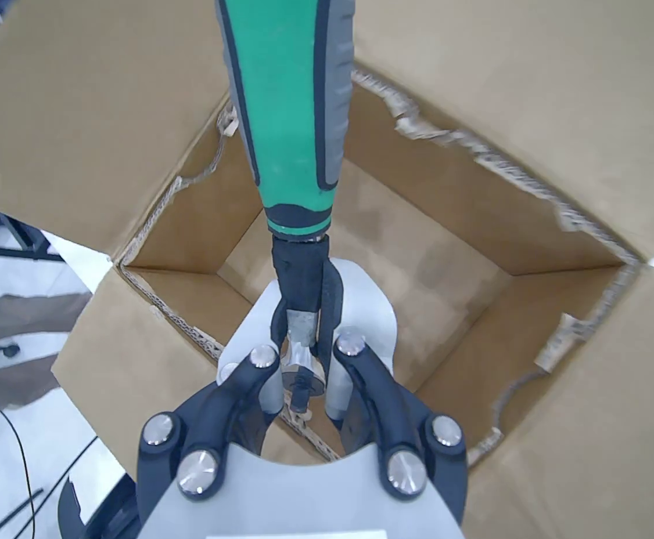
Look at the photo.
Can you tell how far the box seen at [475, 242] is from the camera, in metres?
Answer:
0.310 metres
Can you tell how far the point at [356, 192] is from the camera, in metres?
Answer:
0.353 metres
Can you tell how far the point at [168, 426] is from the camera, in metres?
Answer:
0.068 metres
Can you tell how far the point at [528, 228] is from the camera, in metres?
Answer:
0.215 metres
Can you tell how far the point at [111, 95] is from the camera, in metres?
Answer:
0.181 metres
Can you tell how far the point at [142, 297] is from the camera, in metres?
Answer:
0.215 metres
